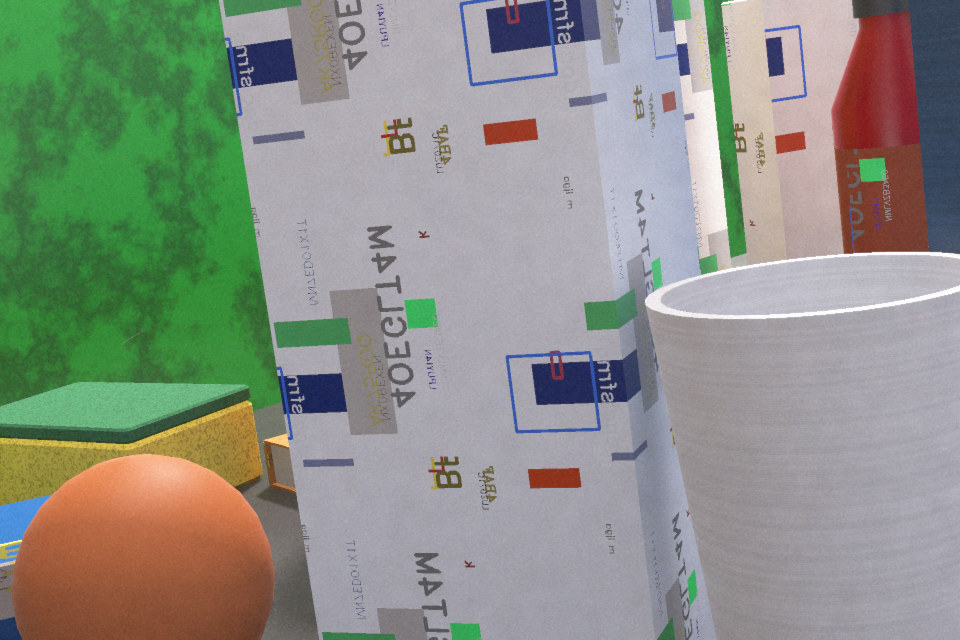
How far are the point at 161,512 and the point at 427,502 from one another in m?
0.081

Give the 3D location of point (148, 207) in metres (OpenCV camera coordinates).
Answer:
(-0.235, -0.080, 1.065)

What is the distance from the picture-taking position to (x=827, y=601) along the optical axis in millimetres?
271

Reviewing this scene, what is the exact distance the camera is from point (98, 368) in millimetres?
1039

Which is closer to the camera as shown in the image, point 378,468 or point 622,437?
point 622,437

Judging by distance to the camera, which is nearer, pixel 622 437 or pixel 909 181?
pixel 622 437

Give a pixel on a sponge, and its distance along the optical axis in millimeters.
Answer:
(123, 427), 561 millimeters

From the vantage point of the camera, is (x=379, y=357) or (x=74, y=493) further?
(x=74, y=493)

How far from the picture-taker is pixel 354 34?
30.8 centimetres

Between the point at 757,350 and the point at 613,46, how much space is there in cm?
7.8

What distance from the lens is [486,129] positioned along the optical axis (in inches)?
11.85

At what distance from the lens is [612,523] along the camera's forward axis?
12.14 inches

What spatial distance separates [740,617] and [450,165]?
0.347 feet

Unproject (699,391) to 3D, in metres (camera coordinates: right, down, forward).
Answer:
(0.040, 0.013, 0.275)

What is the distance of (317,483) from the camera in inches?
13.11

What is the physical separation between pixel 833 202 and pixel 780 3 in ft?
0.333

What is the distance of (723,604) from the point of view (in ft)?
0.947

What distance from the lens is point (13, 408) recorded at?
2.059ft
